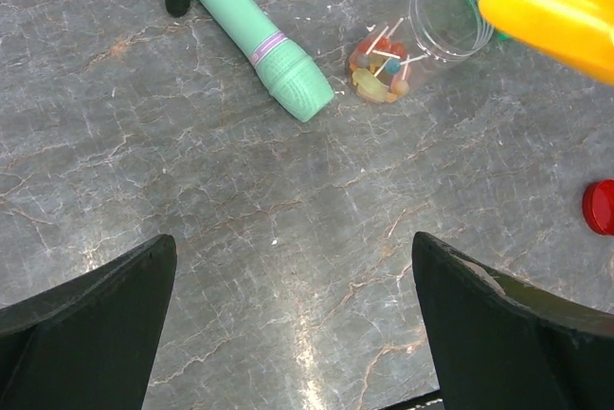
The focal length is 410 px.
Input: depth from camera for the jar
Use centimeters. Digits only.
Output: 27.9
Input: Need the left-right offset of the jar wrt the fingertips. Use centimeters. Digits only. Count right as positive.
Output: 9.3
